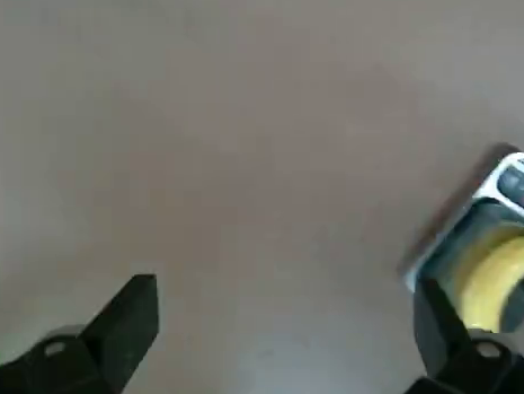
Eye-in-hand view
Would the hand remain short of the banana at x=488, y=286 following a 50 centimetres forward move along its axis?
nope
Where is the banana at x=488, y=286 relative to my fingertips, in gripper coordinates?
20 centimetres to the right, 15 centimetres down, 31 centimetres forward
